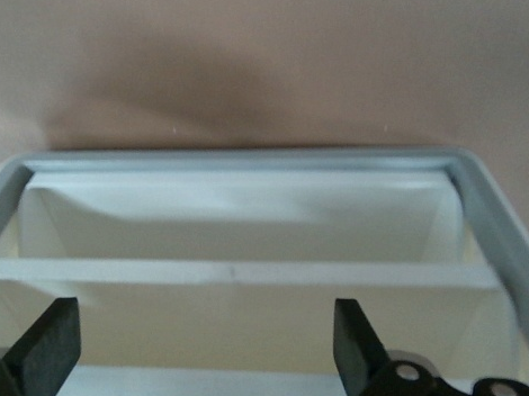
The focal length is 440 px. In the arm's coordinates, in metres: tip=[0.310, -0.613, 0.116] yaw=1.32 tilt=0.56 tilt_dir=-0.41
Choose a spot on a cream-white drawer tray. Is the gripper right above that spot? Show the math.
Cream-white drawer tray: pixel (232, 222)
Going straight down, the gripper lands at: (236, 136)
Offset right in the image: about 0.000 m
Offset up in the image: about -0.048 m
Image right, in the arm's axes = (cos(yaw), sin(yaw)) = (cos(1.32), sin(1.32)) = (0.248, 0.969)
Image up, in the arm's axes = (-sin(yaw), cos(yaw)) = (-0.969, 0.248)
Move = offset right * image right + offset up * image up = 0.000 * (0.248, 0.969) + (-0.048) * (-0.969, 0.248) = (0.047, -0.012) m
Goal = tip + move = (0.310, -0.613) + (0.047, -0.012) = (0.357, -0.625) m
Length of the move = sqrt(0.047^2 + (-0.012)^2) = 0.049 m
Lined up (within 0.02 m)? 0.049 >= 0.02, so no
